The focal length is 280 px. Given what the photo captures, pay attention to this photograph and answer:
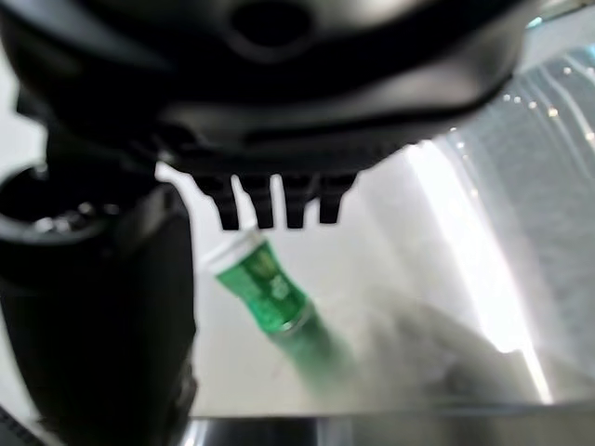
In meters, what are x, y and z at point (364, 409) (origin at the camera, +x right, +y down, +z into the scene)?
(0.039, 0.101, 0.159)

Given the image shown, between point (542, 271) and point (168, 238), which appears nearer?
point (168, 238)

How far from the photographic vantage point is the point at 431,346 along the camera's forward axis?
0.16m

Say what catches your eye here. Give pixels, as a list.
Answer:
- bottle (265, 282)

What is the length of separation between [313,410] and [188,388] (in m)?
0.11

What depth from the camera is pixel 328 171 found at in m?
0.08

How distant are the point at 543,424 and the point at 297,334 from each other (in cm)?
12.4

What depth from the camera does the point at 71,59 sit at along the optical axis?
4.6 centimetres

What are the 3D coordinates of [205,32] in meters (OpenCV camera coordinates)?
(-0.014, -0.031, 0.044)

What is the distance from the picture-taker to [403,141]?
0.221ft

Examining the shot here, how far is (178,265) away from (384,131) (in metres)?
0.06

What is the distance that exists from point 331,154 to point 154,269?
0.171 ft

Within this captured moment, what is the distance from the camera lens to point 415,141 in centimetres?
6.8

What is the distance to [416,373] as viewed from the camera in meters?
0.16

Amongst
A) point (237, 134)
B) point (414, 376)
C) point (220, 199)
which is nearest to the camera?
point (237, 134)

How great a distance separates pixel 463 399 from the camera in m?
0.14

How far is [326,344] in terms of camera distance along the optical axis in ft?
0.63

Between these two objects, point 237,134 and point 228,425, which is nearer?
point 237,134
